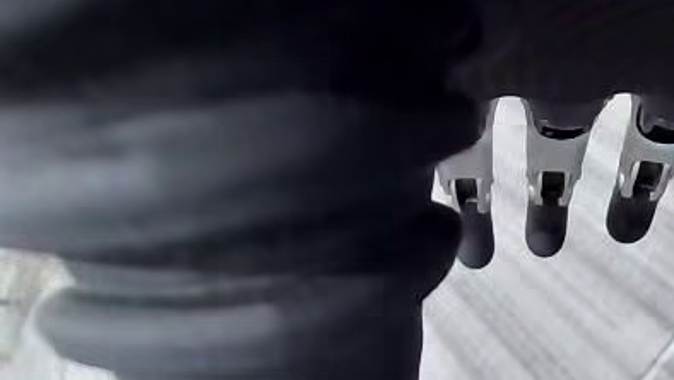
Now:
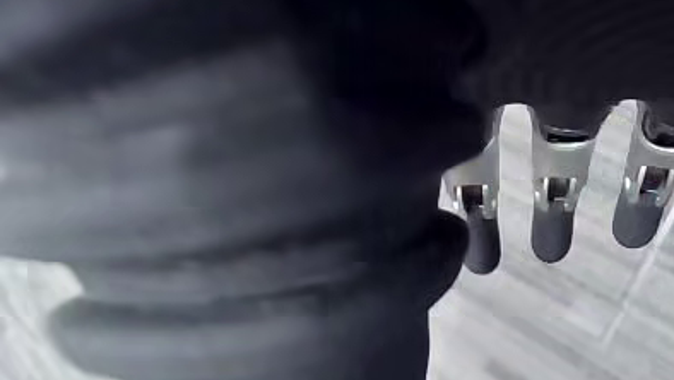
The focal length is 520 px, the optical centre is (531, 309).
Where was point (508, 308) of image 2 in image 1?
out of view
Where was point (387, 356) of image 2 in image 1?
on the gripper
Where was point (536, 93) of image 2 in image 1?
on the gripper
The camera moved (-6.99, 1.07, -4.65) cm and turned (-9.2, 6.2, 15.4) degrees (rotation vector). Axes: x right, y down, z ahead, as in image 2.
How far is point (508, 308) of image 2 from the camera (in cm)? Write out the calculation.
Match in image 1: out of view, so can't triangulate
Estimated depth: about 68.7 cm
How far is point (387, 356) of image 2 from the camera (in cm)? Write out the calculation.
Match in image 1: it moves with the camera, so can't triangulate
Estimated depth: about 6.2 cm
